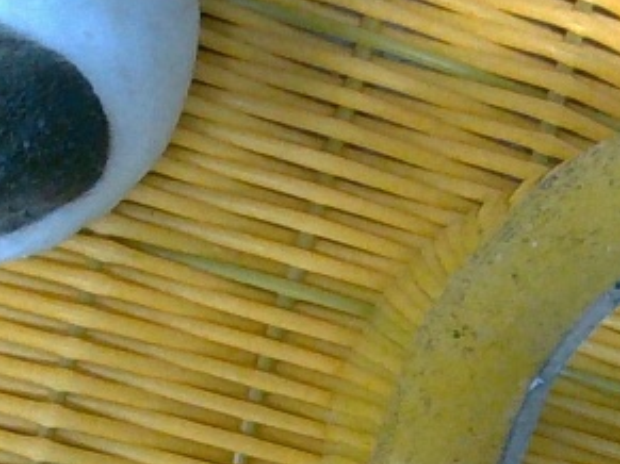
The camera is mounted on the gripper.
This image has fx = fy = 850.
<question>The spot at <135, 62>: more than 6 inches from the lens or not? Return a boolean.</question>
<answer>false</answer>
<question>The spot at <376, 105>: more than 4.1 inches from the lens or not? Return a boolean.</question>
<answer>true</answer>
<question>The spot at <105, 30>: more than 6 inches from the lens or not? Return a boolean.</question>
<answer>false</answer>
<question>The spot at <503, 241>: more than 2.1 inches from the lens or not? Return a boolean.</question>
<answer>true</answer>
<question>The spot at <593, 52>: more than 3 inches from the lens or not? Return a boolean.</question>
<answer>true</answer>
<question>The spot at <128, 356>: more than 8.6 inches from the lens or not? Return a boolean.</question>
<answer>false</answer>
